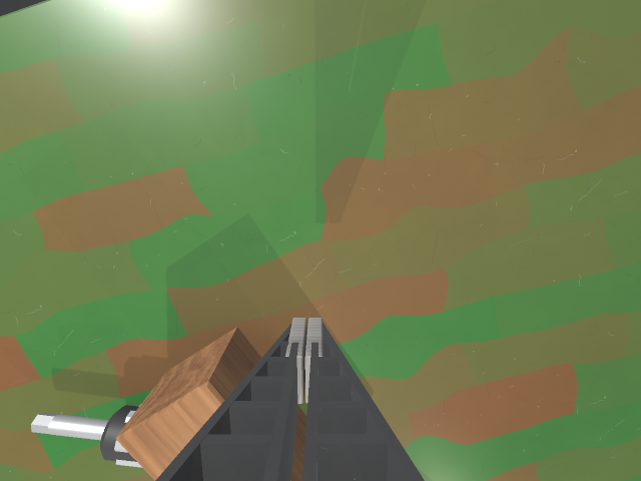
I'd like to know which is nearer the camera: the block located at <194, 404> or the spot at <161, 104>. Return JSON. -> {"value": "block located at <194, 404>"}
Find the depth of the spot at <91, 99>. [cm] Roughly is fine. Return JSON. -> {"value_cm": 16}
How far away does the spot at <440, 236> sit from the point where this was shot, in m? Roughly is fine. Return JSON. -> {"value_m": 0.17}
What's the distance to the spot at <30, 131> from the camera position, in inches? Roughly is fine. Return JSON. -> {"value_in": 6}
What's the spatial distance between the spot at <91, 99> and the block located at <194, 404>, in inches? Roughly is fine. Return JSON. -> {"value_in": 6}
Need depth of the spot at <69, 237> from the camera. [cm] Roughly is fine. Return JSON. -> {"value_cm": 17}
